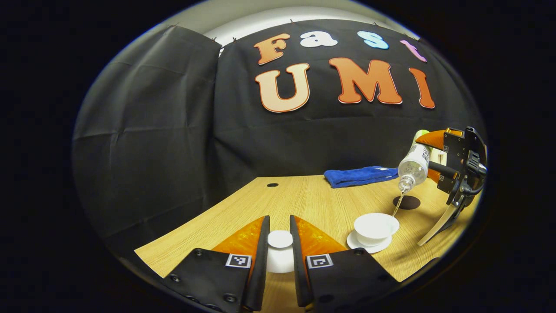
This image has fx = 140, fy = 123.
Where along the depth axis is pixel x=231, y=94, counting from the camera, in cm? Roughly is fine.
78 centimetres
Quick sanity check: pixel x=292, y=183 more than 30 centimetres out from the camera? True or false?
true
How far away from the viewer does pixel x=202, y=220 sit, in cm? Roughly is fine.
34 centimetres
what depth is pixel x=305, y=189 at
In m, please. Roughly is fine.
0.57 metres
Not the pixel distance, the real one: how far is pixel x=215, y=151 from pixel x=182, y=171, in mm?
306 millimetres
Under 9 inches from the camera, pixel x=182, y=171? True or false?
false
